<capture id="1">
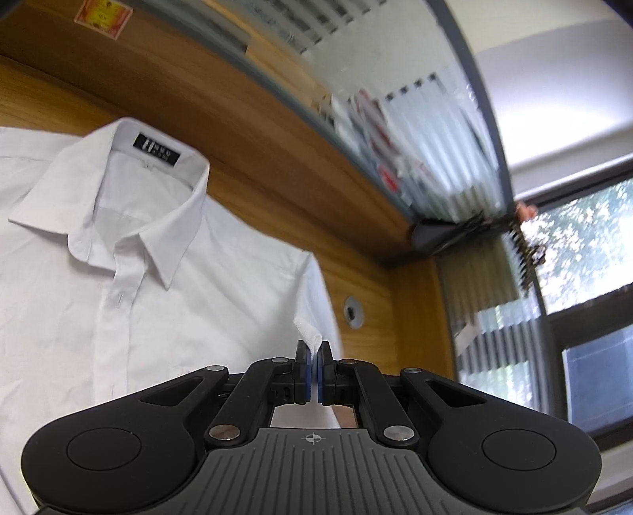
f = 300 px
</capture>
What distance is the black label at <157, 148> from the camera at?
~0.268 m
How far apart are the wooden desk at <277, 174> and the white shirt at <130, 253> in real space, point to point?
~0.241 m
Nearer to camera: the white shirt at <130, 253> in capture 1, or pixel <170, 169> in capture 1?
The white shirt at <130, 253> in capture 1
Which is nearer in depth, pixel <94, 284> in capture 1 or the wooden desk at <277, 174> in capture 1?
Pixel <94, 284> in capture 1
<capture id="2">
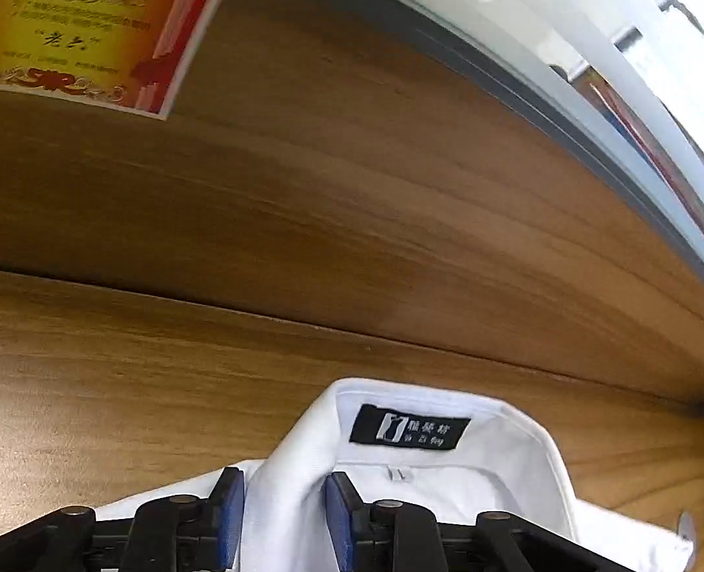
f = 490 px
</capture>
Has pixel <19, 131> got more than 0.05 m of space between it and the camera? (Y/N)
Y
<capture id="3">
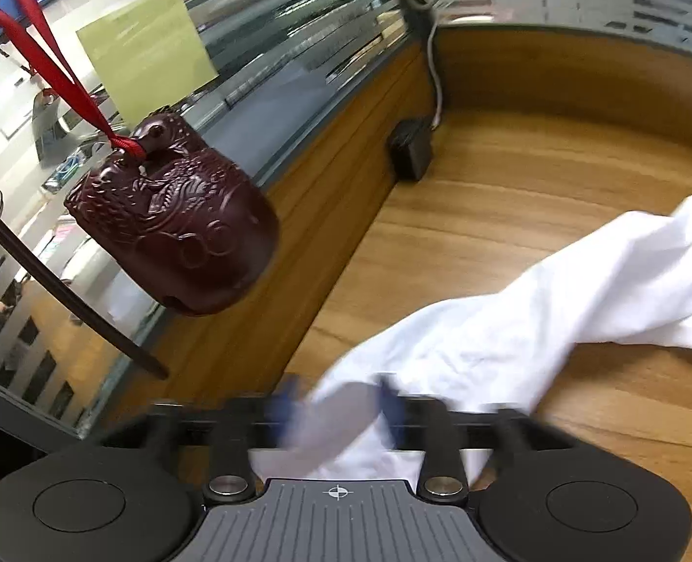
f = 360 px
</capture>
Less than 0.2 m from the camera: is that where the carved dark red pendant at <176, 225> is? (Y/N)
Y
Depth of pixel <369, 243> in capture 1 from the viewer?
~0.581 m
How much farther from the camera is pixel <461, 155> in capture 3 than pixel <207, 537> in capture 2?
0.310 m
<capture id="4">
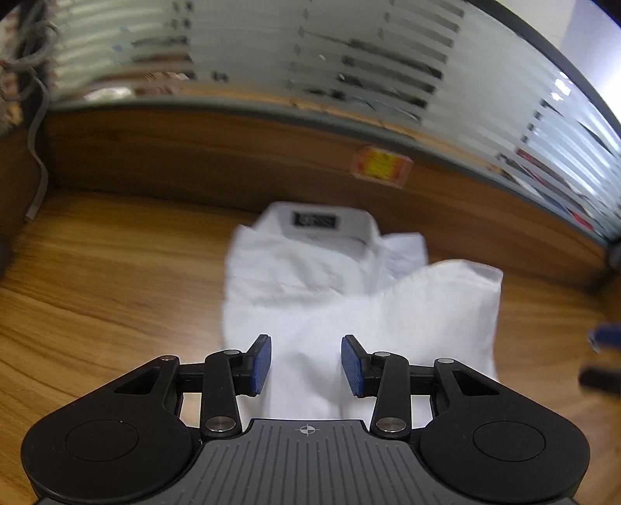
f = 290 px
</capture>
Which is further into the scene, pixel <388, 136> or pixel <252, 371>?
Pixel <388, 136>
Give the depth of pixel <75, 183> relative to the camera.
~0.318 m
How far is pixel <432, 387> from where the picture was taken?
~0.086 m
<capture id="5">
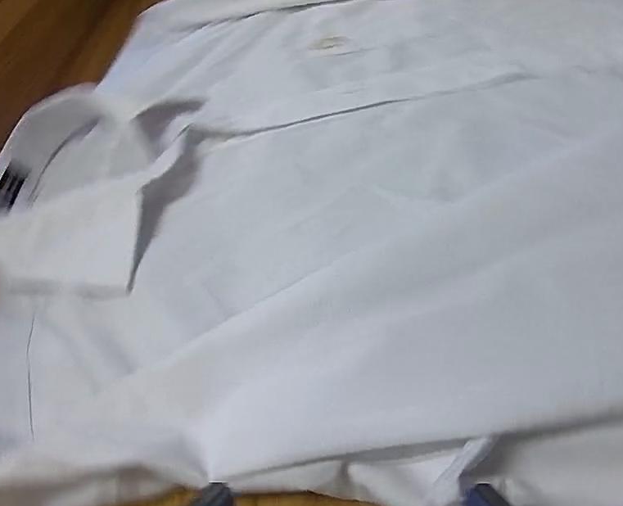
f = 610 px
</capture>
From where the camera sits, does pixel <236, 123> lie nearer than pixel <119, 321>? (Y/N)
N
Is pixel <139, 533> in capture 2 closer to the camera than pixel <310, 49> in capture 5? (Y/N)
Y
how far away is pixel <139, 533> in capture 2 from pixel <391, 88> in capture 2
~0.146 m
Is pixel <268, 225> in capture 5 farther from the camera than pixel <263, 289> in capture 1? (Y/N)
N
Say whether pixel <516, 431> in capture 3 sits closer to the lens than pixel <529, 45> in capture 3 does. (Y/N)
Y
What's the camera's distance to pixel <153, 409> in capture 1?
~0.063 m
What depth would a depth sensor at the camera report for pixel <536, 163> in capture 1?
~1.111 m
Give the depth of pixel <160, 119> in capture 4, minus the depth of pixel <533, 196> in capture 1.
-0.895 m
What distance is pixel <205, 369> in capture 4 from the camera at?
~0.085 m
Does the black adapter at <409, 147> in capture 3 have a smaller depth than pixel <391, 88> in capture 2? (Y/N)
N
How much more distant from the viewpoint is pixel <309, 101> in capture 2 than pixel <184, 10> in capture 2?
~0.035 m
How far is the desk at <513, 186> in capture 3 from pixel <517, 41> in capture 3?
~0.201 m
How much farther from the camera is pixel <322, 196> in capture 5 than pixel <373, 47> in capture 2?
0.162 m
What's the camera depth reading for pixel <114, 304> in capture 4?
~0.234 m
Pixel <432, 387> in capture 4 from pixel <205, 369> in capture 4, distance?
~0.075 m
